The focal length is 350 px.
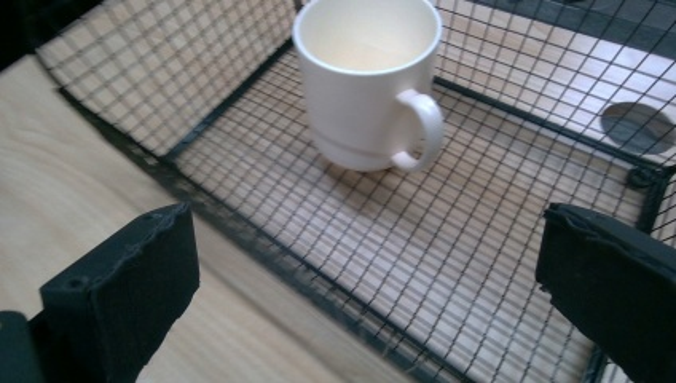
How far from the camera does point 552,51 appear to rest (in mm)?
298

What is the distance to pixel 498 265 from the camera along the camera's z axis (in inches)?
8.58

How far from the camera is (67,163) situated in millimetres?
300

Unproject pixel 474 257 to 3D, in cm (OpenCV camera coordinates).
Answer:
(8.8, 4.3, 22.2)

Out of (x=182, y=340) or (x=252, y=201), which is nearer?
(x=182, y=340)

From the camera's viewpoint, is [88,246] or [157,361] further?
[88,246]

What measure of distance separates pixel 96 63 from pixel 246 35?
16.4cm

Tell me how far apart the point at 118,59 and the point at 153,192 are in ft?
0.612

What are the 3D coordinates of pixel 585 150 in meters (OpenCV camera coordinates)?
(0.180, -0.029, 0.250)

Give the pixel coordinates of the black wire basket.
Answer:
[239, 232]

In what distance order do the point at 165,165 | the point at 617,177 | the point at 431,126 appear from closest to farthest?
the point at 431,126 → the point at 617,177 → the point at 165,165

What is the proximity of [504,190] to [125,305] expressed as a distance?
0.785ft

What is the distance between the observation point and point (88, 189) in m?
0.285

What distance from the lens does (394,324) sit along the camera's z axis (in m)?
0.207

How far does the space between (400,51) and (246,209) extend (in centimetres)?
15.7

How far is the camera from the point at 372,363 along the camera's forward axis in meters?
0.201

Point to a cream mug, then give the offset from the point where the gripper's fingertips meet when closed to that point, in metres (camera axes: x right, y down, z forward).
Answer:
(369, 80), offset (0.007, -0.061, 0.059)

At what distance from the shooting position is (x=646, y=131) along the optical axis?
25.2cm

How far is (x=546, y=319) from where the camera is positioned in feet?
0.656
